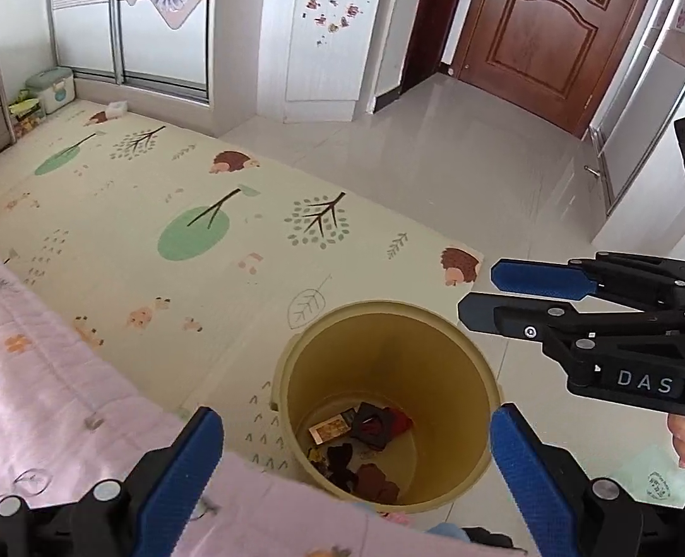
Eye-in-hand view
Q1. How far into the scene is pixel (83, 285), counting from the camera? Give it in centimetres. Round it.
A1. The depth is 78cm.

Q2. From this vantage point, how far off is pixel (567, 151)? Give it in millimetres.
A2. I'd say 1778mm.

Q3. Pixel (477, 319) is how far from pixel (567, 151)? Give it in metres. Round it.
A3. Best guess: 2.11m.

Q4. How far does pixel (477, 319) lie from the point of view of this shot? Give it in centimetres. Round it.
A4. Pixel (477, 319) sits about 17cm away.

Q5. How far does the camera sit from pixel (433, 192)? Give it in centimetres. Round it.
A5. Maybe 122cm.

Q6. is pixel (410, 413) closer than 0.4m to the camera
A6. no

